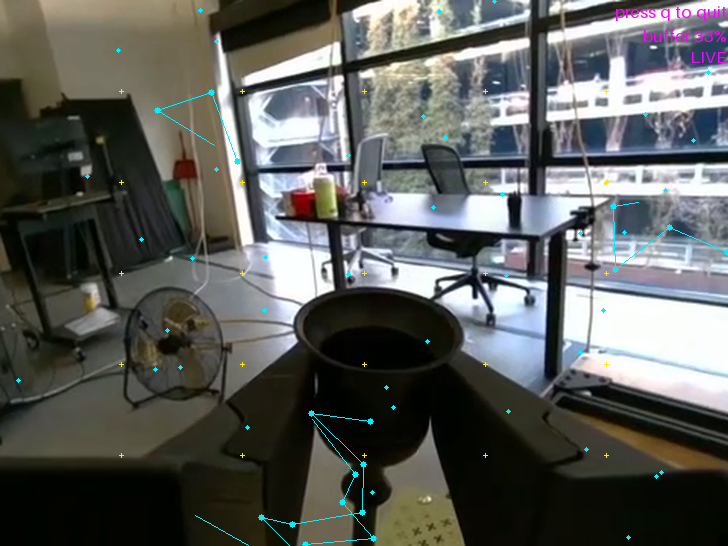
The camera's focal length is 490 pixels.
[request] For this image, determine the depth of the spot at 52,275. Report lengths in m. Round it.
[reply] 3.8 m
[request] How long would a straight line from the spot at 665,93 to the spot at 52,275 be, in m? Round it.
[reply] 4.5 m
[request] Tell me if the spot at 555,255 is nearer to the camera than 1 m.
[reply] No
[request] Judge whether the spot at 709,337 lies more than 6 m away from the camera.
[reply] No
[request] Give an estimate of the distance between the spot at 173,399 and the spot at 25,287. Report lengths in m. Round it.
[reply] 2.0 m
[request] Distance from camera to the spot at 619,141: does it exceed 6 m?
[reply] No
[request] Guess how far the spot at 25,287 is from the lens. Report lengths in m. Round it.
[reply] 3.5 m
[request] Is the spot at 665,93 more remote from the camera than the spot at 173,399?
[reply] Yes
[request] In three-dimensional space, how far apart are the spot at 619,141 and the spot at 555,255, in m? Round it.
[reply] 1.5 m
